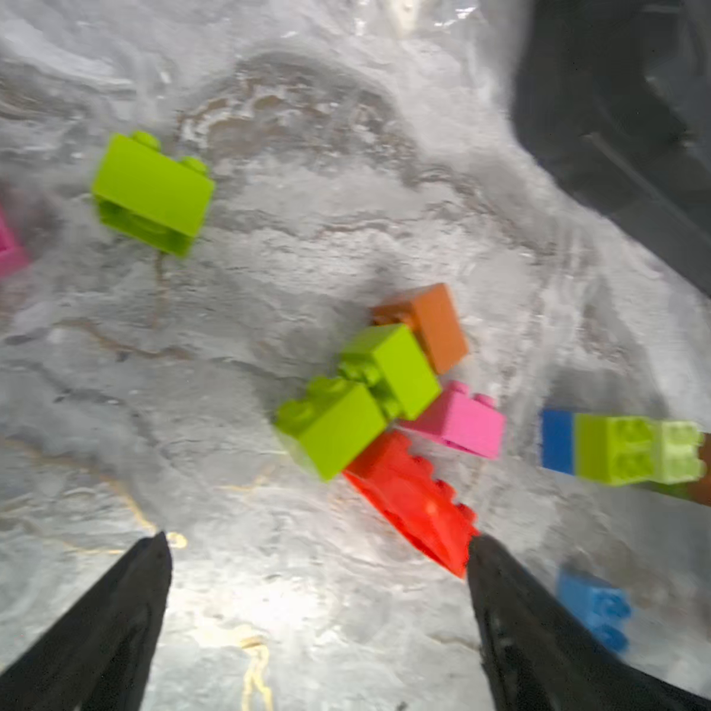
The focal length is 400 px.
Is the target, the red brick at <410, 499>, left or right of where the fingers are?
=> To bring the tool in line with the red brick at <410, 499>, nudge it right.
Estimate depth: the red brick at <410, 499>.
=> The red brick at <410, 499> has a depth from the camera of 15.5 cm.
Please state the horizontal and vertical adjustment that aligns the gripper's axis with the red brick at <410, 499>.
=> To center the red brick at <410, 499> on the tool axis, the gripper moves 3.6 cm right and 3.5 cm down.
